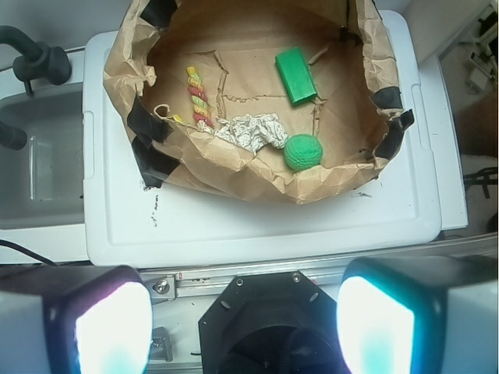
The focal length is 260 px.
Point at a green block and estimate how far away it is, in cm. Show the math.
Pixel: (295, 75)
Opposite edges: (286, 51), (307, 102)
Size in pixels = √((307 − 286)² + (102 − 51)²) = 55 px
Physical size ≈ 6.6 cm
Distance from the camera = focal length × physical size / size in pixels = 260 × 6.6 / 55 = 31.2 cm
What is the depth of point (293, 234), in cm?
28.5
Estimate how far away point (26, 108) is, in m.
0.321
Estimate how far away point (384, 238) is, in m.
0.282
